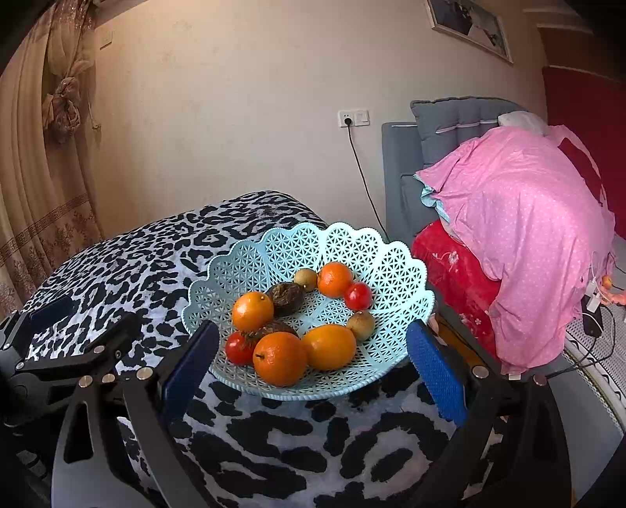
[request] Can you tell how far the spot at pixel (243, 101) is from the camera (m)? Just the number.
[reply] 0.971
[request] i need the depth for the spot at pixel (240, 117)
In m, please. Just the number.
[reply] 1.004
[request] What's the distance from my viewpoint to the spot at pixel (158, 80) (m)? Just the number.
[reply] 0.785
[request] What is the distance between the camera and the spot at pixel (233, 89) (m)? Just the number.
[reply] 0.929
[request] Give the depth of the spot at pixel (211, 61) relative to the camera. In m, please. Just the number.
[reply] 0.823
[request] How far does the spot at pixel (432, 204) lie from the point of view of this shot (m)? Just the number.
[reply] 1.052
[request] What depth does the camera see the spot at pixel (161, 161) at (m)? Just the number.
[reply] 0.990
